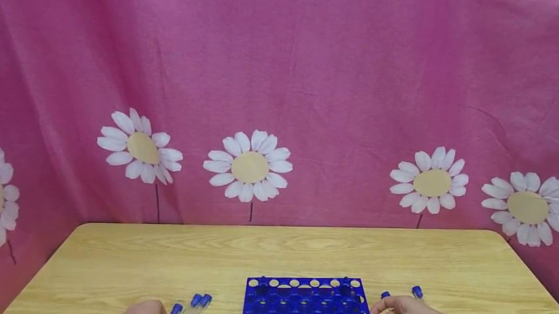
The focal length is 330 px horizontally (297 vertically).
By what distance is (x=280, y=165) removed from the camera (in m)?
0.71

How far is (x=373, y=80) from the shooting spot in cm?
62.5

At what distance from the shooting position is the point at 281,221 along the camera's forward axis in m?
0.78

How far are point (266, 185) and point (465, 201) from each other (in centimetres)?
46.2

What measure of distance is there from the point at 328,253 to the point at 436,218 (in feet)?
0.94

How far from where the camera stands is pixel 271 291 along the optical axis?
1.839 feet

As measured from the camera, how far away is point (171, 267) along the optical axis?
651 millimetres

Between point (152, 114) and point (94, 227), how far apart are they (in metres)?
0.34

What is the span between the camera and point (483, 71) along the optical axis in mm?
625

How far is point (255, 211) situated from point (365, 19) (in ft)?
1.59

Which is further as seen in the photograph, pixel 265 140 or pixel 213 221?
pixel 213 221

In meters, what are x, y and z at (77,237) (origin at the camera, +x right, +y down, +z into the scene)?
(-0.439, 0.195, 0.727)

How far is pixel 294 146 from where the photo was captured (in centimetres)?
69.8

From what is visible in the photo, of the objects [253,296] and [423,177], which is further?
[423,177]

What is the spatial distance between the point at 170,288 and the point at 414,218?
1.843 feet

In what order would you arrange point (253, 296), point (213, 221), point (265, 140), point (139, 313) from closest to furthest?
1. point (139, 313)
2. point (253, 296)
3. point (265, 140)
4. point (213, 221)

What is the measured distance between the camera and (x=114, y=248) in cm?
70.1

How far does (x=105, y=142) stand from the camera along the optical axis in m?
0.69

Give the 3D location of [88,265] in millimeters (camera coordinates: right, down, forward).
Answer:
(-378, 238, 655)

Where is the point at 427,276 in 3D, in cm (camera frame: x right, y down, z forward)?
(29.8, 26.7, 64.0)

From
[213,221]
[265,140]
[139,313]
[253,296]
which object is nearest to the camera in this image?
[139,313]

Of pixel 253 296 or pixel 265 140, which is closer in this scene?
pixel 253 296

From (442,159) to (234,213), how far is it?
47.1 centimetres
